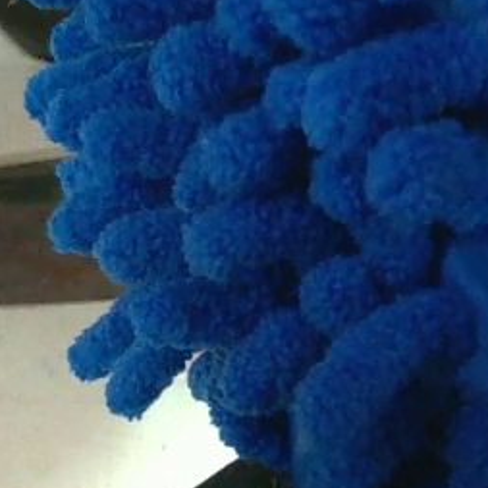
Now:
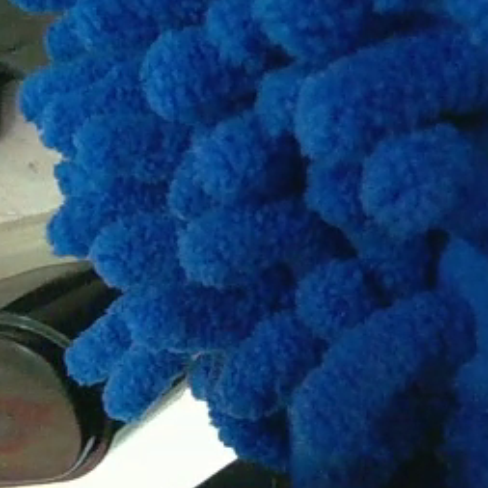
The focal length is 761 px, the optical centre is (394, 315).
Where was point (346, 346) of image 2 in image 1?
moved
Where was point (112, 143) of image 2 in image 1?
moved
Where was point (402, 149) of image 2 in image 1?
moved
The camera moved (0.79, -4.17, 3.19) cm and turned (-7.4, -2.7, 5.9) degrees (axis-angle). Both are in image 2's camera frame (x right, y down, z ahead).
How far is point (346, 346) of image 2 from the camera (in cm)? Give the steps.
In image 1: it moved, so can't triangulate
Depth: about 7.5 cm
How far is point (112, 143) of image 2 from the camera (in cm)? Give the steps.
In image 1: it moved, so can't triangulate
Depth: about 8.2 cm
